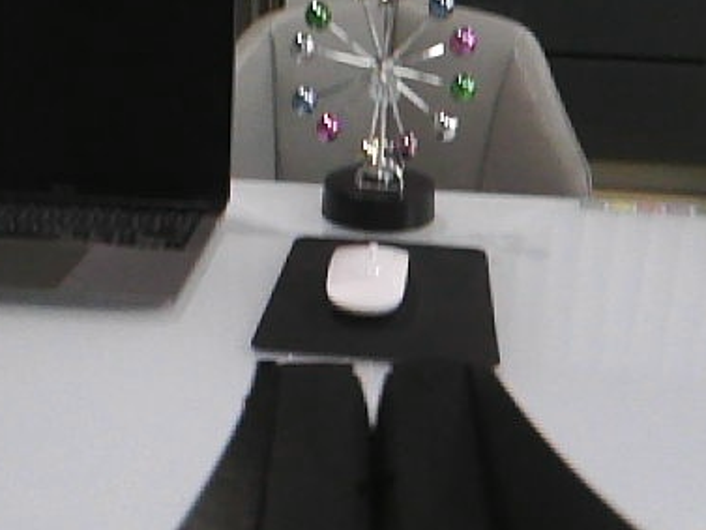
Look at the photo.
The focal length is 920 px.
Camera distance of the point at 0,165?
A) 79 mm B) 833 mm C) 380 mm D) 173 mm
B
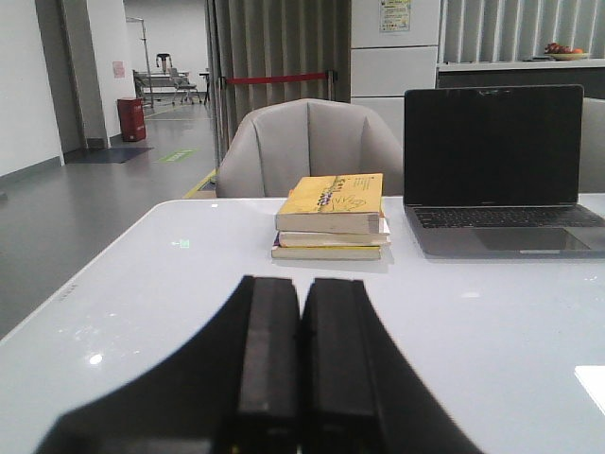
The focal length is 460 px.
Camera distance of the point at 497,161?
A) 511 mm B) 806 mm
B
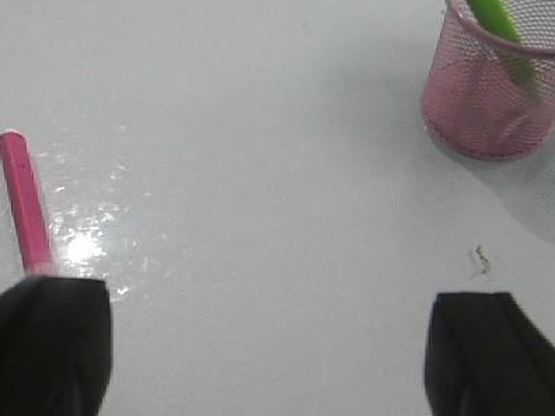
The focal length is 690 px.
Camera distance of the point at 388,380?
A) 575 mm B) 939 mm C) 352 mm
C
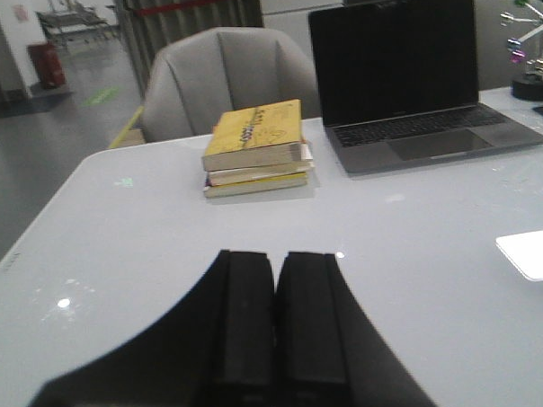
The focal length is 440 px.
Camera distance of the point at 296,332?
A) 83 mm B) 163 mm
A
